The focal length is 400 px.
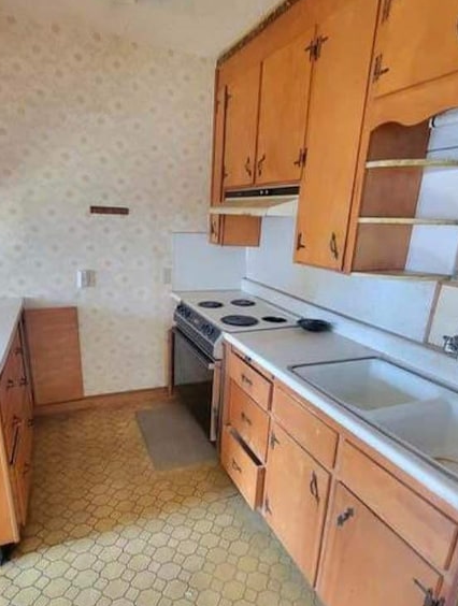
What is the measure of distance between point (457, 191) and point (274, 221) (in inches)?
51.6

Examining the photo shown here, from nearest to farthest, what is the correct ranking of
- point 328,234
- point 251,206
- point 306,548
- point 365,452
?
point 365,452
point 306,548
point 328,234
point 251,206

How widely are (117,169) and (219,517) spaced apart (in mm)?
2255

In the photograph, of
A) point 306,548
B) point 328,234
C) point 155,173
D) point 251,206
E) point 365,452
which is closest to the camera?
point 365,452

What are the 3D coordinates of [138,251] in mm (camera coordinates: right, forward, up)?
(-654, 2920, 354)

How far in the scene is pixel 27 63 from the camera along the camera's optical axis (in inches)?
96.1

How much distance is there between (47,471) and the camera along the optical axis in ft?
7.46

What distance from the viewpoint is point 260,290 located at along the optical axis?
297 cm

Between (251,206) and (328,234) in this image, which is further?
(251,206)

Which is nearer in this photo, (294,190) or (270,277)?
(294,190)

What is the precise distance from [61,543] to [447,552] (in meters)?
1.66

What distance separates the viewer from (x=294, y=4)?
2.00 meters

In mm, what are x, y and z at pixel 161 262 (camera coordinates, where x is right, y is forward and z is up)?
(-497, 2998, 285)

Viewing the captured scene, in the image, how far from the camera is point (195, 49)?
272 centimetres

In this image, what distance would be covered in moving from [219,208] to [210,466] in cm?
166

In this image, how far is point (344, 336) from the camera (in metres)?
2.11

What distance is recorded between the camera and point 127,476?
7.42ft

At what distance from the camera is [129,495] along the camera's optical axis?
6.91ft

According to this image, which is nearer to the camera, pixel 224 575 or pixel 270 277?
pixel 224 575

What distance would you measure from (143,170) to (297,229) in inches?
53.0

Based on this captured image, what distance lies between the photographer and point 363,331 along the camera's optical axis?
198cm

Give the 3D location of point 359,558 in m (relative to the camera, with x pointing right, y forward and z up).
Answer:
(0.43, 1.23, -0.83)

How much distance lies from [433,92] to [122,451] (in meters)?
2.39
